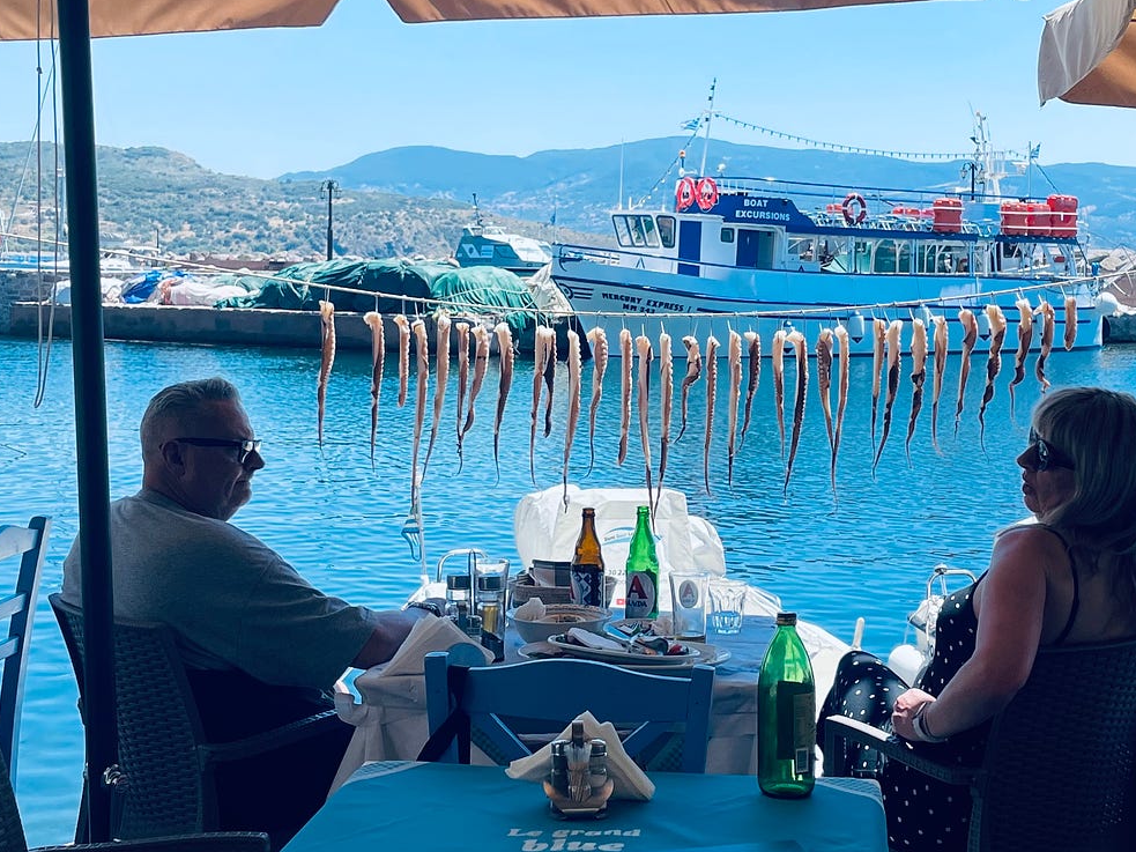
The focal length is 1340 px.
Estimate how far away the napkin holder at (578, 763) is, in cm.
180.2
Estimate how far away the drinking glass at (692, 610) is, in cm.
321.1
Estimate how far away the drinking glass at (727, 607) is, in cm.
323.7
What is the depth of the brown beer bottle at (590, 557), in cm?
318.9
